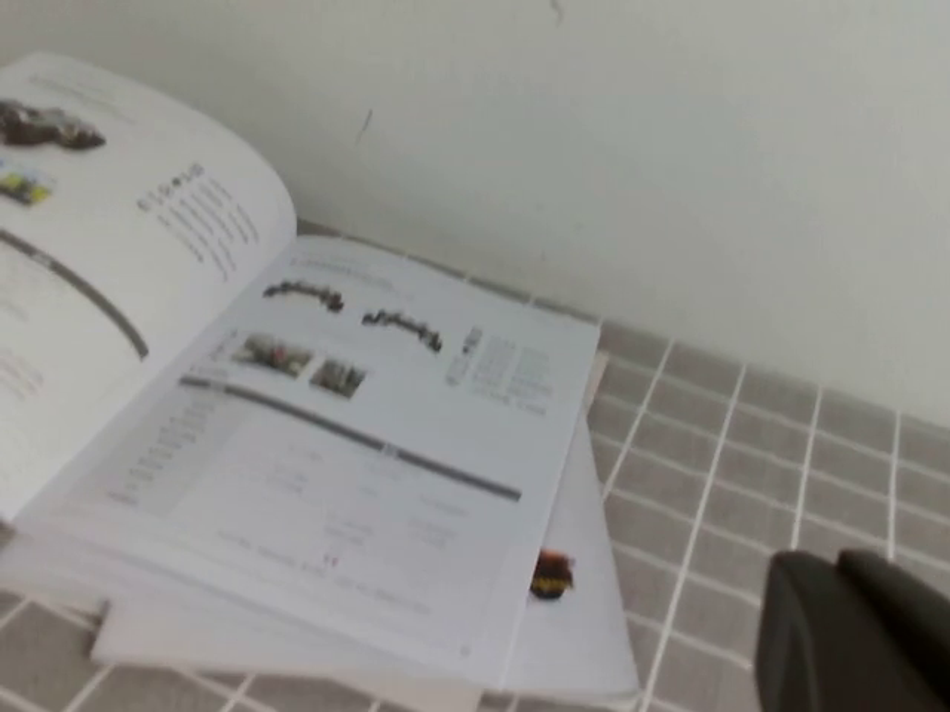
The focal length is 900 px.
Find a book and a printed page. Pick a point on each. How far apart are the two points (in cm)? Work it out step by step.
Book: pixel (308, 430), depth ≈ 43.8 cm
Printed page: pixel (348, 467), depth ≈ 42.6 cm
Difference across the image ≈ 2.7 cm
Depth difference = 43.8 − 42.6 = 1.2 cm
Total distance = √(difference across the image² + depth difference²) = √(2.7² + 1.2²) = 3.0 cm
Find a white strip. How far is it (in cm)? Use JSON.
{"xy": [693, 534], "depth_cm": 45.1}
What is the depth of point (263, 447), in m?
0.42
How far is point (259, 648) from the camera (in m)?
0.36
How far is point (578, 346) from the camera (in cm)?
54.6
